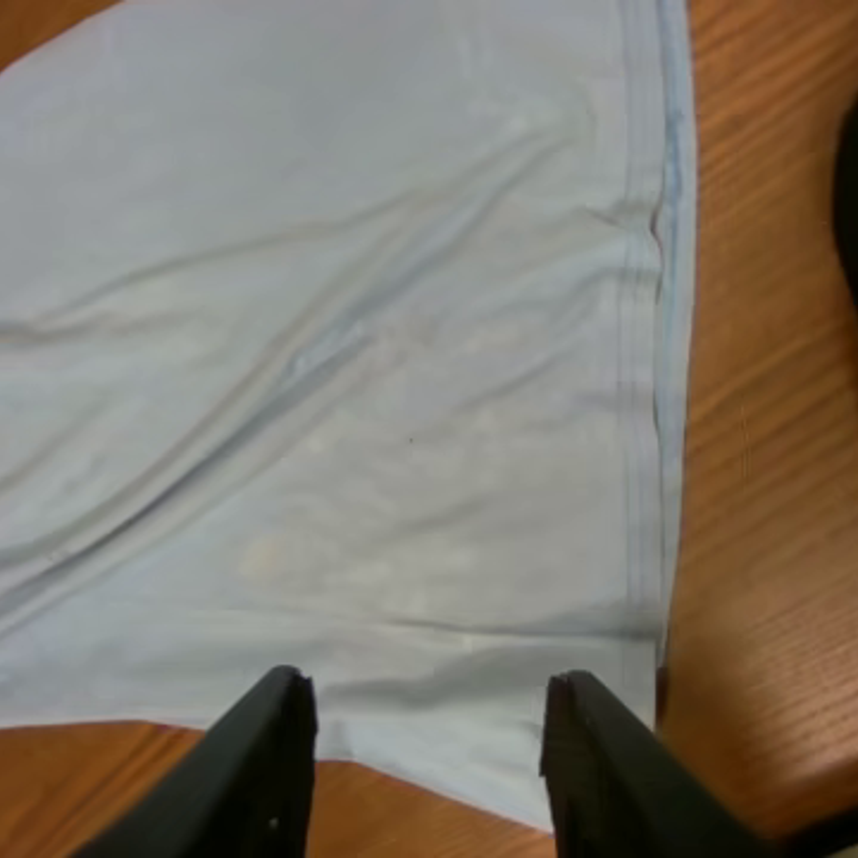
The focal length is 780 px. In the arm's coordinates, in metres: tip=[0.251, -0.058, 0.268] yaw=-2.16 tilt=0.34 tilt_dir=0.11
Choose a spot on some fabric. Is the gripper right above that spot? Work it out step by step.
Fabric: pixel (182, 332)
Spot straight below the gripper: (562, 402)
Offset right in the picture: about -0.197 m
Offset up in the picture: about 0.031 m
Picture right, in the arm's axes = (cos(yaw), sin(yaw)) = (cos(-2.16), sin(-2.16)) = (-0.556, -0.831)
Picture up, in the arm's axes = (-sin(yaw), cos(yaw)) = (0.831, -0.556)
Move = offset right * picture right + offset up * picture up = -0.197 * (-0.556, -0.831) + 0.031 * (0.831, -0.556) = (0.135, 0.146) m
Target = tip + move = (0.251, -0.058) + (0.135, 0.146) = (0.386, 0.088) m
Length of the move = sqrt(0.135^2 + 0.146^2) = 0.199 m
Lined up (within 0.02 m)? 0.199 >= 0.02, so no
